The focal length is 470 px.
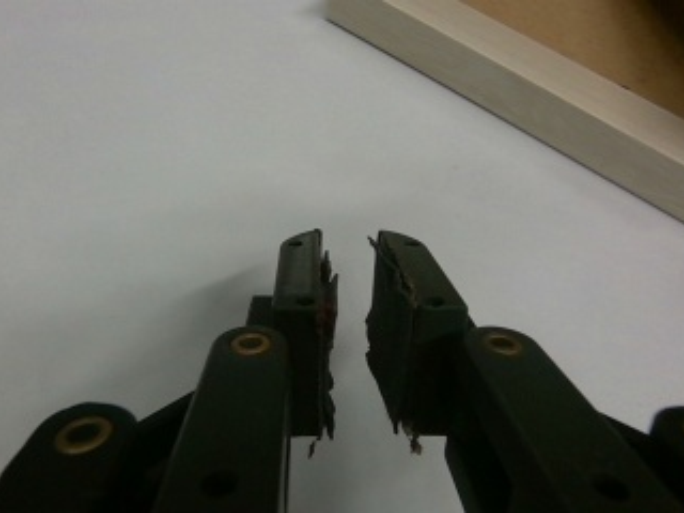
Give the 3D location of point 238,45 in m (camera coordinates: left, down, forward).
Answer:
(0.041, -0.082, 0.178)

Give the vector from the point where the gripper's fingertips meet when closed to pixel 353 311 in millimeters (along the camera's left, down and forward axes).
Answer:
(-3, 8, 20)

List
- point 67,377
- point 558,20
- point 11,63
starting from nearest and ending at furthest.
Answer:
point 67,377 < point 11,63 < point 558,20

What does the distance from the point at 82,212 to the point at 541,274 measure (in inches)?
5.65

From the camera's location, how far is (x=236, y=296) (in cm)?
13.0

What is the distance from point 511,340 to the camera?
0.07 meters

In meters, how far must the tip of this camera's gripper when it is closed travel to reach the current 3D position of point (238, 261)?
0.04

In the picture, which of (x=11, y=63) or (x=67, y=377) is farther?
(x=11, y=63)

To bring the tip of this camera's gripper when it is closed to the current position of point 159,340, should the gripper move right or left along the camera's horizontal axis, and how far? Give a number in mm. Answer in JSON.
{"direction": "left", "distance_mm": 49}

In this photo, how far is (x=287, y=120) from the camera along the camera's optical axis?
0.539 ft

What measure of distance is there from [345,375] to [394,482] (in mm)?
28

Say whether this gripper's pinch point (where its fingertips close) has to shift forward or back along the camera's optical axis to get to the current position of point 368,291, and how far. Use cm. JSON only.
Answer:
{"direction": "forward", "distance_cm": 2.4}

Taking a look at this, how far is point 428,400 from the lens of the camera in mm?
80

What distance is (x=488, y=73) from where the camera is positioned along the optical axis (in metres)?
0.18

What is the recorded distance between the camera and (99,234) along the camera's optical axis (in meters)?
0.13

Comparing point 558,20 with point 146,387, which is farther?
point 558,20

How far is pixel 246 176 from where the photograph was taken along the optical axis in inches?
5.91

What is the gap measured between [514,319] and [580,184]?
2.57 inches

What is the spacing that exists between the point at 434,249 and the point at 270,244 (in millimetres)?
52

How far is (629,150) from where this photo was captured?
17.1cm

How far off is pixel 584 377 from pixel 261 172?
115mm

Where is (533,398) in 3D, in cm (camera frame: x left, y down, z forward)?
(-2.4, 1.8, 6.2)

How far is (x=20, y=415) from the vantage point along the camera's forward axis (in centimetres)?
10.5

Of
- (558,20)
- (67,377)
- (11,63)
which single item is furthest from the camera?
(558,20)

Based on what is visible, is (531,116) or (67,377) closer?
(67,377)

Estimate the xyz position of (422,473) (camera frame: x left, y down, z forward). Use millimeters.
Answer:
(-20, 54, 116)
